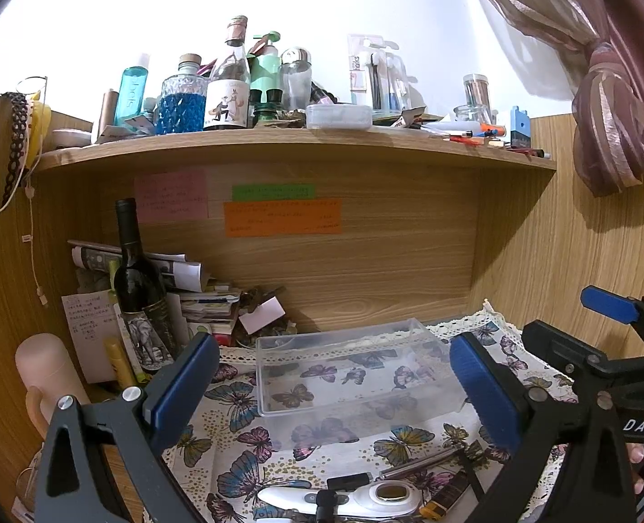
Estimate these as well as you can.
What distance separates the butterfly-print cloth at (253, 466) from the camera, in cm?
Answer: 23.9 cm.
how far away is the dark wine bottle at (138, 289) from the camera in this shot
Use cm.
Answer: 28.3 cm.
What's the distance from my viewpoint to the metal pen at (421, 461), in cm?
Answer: 23.9 cm.
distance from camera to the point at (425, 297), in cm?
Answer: 57.7 cm.
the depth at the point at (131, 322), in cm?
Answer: 27.9 cm.
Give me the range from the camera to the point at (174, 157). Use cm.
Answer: 29.6 cm.
